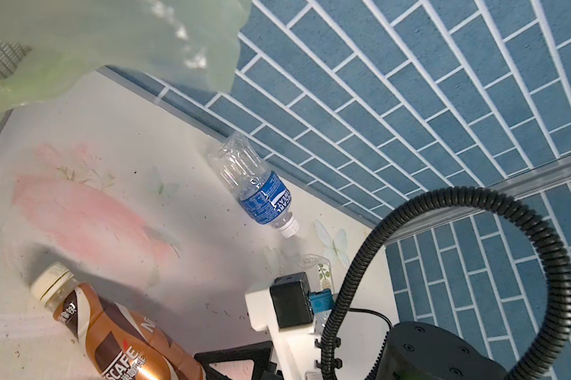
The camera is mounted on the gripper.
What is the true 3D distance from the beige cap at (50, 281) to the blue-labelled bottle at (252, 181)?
around 282 mm

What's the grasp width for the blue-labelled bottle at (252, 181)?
around 67 mm

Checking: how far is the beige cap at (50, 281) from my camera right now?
around 288 mm

